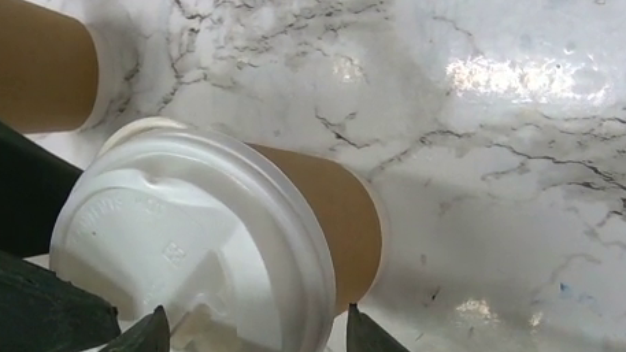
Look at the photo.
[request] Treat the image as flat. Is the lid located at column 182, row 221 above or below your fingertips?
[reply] above
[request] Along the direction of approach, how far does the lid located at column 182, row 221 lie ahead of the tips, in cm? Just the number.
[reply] 1.3
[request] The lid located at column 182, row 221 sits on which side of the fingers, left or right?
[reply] left
